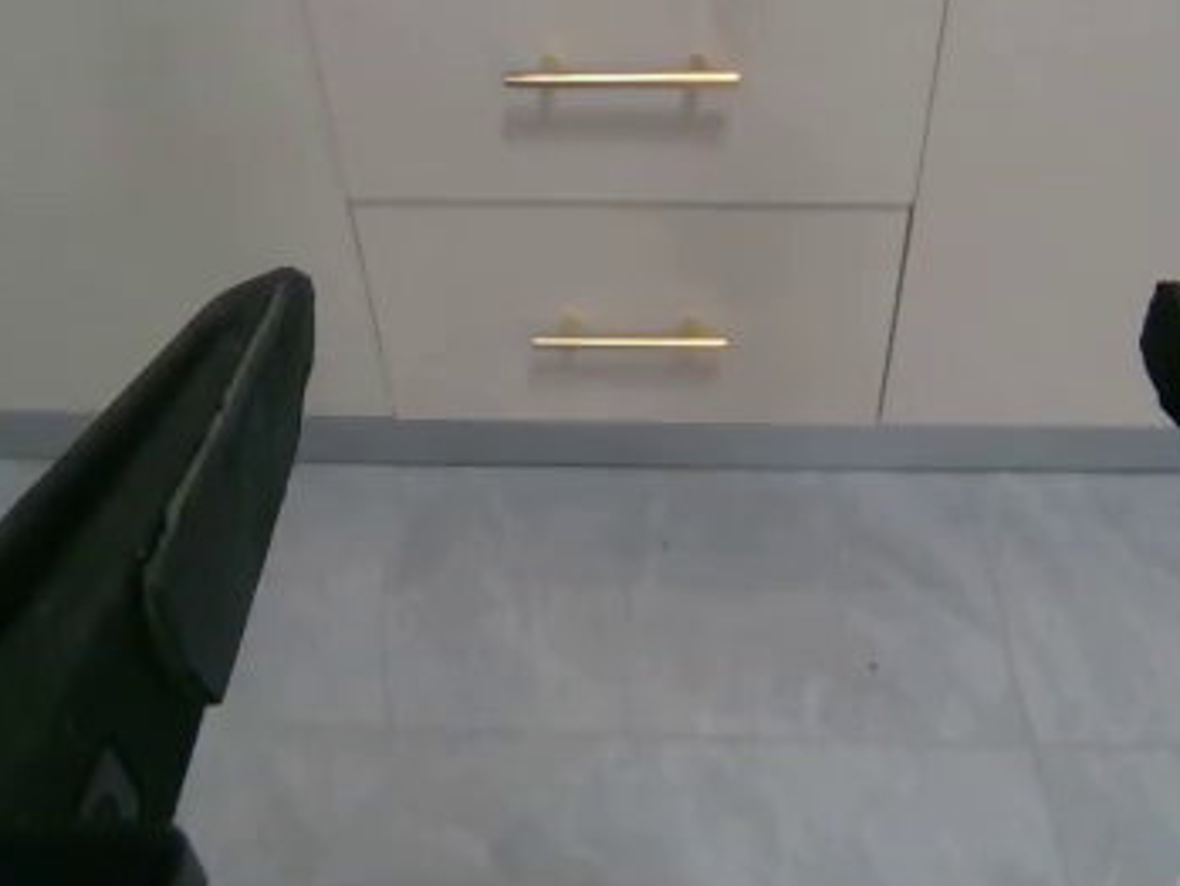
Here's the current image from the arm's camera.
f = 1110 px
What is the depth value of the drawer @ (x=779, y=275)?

0.797 m

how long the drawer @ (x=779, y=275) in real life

0.385 m

